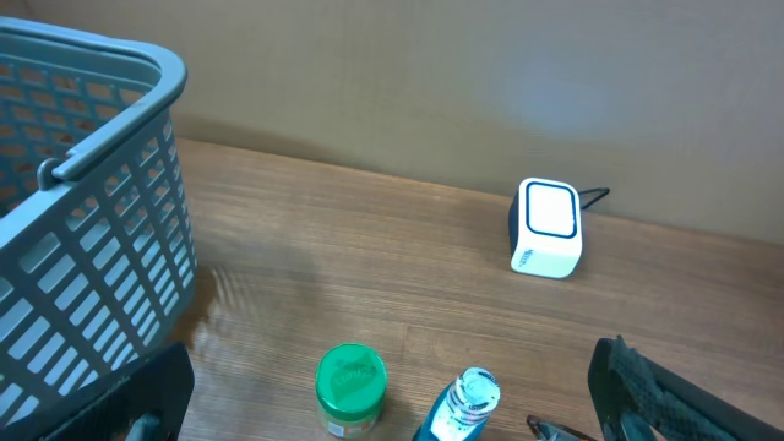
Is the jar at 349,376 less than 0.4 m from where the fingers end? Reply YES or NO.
YES
